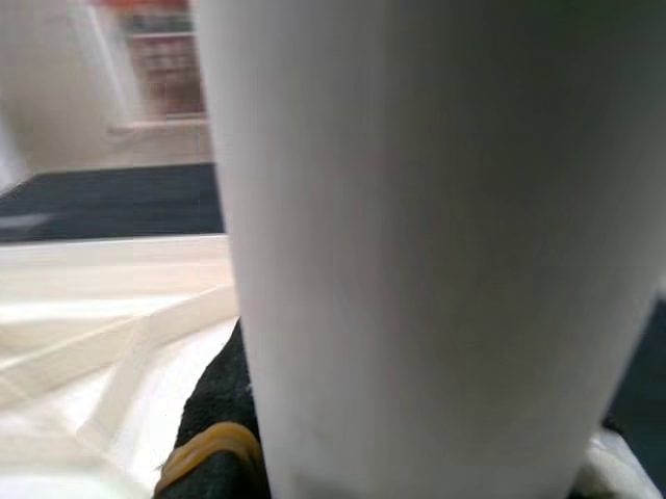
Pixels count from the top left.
**Question:** What distance separates point (511, 448) from the camera? Roughly is fine. Tell me briefly.
**Answer:** Maybe 6 cm.

**Question:** Estimate the camera's range to point (379, 59). Roughly is fine. Tell me briefly.
**Answer:** 4 cm or so.

**Question:** How much distance lies between point (86, 442) and point (511, 448), point to point? Roughly is fine. Tell me briefly.
**Answer:** Roughly 24 cm.

**Question:** How do point (18, 386) and point (555, 309) compare, which is closer to the camera? Tell me briefly.
**Answer:** Point (555, 309) sits closer.

**Question:** Quick one: point (86, 442) or point (545, 287), which is farther out from the camera? Tell me briefly.
**Answer:** Point (86, 442).

**Question:** How far away from the viewer does point (218, 361) sit? Roughly is fine. Tell me briefly.
**Answer:** 8 cm.

